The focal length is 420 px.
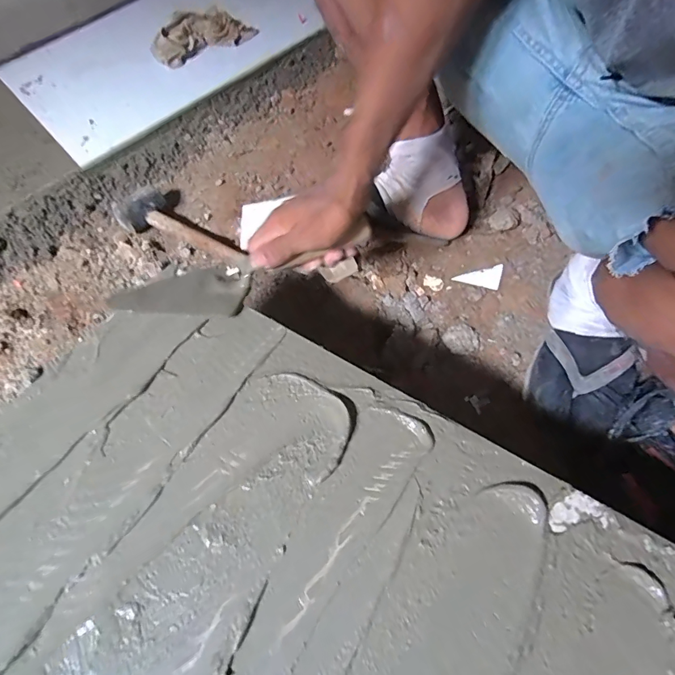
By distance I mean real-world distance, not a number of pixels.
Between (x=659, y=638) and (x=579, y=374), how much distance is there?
0.255 meters

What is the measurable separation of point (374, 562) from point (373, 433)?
3.91 inches

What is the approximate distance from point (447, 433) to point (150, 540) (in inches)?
10.03

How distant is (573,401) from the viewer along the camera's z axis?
18.56 inches

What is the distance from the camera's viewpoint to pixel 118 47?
1120 millimetres

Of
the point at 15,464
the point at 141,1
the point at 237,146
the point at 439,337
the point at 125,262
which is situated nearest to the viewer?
the point at 15,464

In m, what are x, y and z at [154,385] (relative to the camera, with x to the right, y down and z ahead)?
(-0.177, 0.046, 0.402)

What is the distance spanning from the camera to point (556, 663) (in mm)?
269

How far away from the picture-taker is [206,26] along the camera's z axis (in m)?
0.942

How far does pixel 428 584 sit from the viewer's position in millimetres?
300

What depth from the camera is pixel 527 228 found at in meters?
0.631

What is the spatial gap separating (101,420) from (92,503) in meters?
0.073

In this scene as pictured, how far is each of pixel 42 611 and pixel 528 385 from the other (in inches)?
19.80

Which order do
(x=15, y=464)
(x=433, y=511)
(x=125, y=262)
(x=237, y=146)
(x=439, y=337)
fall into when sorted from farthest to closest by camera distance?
(x=237, y=146)
(x=125, y=262)
(x=439, y=337)
(x=15, y=464)
(x=433, y=511)

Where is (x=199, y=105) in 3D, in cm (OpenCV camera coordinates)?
(-28.6, -48.2, 87.0)

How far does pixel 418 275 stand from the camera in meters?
0.616

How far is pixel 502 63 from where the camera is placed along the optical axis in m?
0.395

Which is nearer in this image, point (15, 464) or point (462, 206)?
point (15, 464)

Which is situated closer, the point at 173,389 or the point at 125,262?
the point at 173,389

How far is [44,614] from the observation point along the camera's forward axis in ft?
0.994

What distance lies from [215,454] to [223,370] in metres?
0.083

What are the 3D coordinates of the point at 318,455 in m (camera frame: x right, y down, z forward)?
(-0.016, 0.101, 0.356)

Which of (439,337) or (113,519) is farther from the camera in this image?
(439,337)
